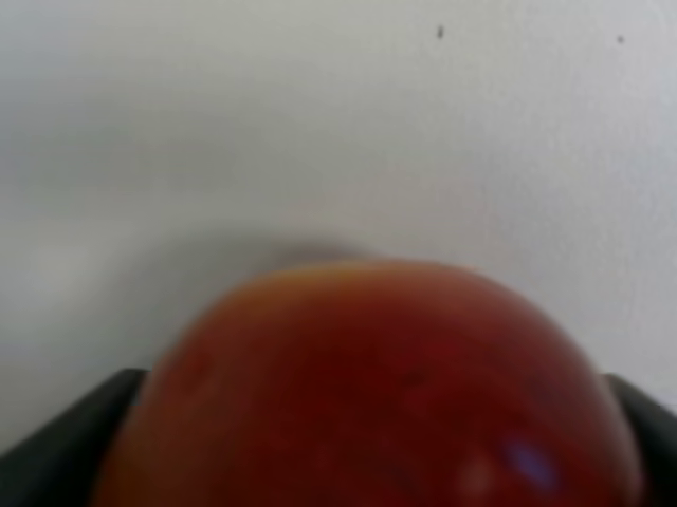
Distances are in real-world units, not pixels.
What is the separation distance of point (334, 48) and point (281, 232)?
0.04m

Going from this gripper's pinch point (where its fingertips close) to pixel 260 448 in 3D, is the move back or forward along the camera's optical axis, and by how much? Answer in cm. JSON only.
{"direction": "back", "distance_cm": 3.9}

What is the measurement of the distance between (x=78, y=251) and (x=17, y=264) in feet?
0.04

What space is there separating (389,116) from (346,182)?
0.63 inches

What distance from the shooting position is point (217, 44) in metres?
0.13

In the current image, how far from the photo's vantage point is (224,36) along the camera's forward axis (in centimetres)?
12.6

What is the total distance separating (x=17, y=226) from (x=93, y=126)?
1.01 inches

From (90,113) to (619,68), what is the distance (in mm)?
106

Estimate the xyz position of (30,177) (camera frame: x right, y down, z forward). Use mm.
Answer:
(-63, -16, 130)

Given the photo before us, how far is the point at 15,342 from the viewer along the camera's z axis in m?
0.14

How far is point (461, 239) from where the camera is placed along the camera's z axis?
0.14 metres

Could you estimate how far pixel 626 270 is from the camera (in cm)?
14.0

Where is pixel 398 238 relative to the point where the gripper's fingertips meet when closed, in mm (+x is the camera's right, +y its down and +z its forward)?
(8, -34, 12)

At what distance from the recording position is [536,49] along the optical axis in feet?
0.42

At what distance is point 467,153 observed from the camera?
0.13m

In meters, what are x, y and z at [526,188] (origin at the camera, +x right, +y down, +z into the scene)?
(0.038, -0.014, 0.135)

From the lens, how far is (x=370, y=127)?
0.13m

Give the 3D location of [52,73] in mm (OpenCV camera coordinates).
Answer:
(-57, -36, 126)

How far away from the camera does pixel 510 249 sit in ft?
0.45

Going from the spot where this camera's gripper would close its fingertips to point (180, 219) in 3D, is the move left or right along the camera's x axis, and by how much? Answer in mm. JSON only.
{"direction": "left", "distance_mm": 37}

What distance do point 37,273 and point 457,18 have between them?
0.324 feet

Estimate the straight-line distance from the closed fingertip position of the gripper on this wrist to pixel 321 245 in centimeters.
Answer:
3.6
